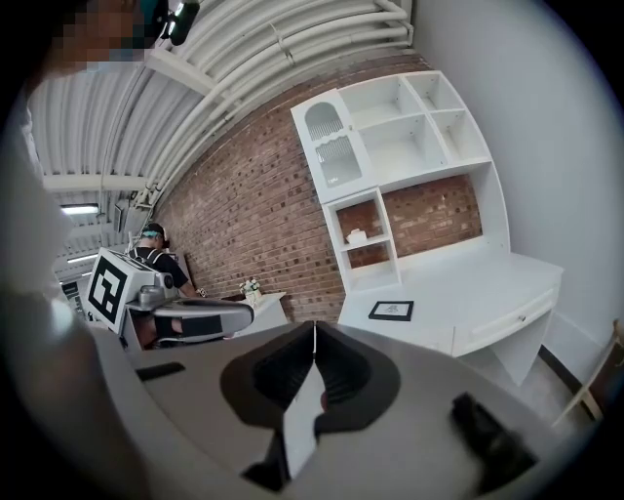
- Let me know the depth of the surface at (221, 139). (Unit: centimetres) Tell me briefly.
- Estimated at 127.0 centimeters.
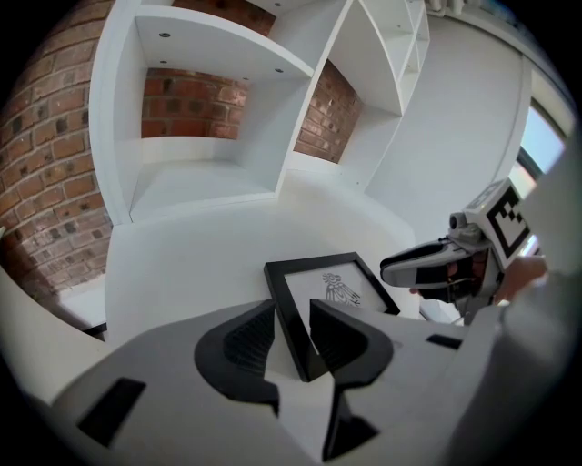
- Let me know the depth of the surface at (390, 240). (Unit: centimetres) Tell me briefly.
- Estimated at 34.4 centimeters.
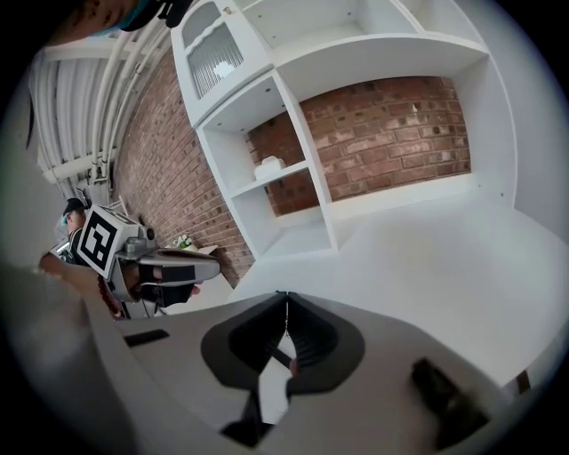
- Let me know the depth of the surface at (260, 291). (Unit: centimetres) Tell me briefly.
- Estimated at 32.6 centimeters.
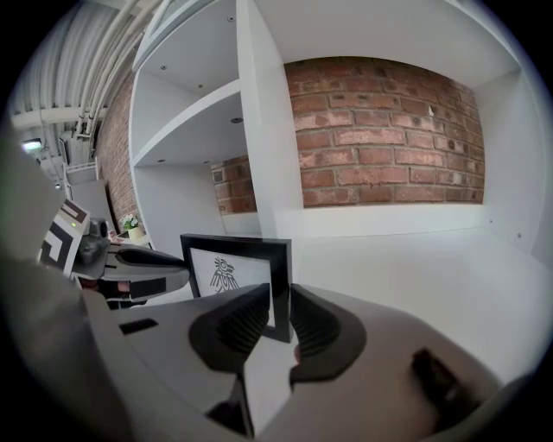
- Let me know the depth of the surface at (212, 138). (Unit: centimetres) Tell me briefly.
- Estimated at 17.1 centimeters.
